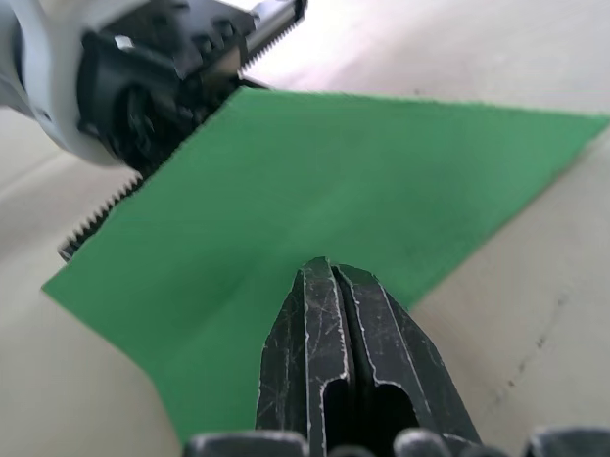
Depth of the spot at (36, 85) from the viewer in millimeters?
121
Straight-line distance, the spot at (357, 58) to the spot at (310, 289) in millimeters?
168
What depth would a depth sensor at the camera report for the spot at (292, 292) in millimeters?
77
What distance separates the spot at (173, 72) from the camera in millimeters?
108
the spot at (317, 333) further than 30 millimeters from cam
Yep.
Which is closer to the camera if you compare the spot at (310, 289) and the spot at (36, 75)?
spot at (310, 289)
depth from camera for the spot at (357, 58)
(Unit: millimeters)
204
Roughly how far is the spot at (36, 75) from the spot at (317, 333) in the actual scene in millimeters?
123
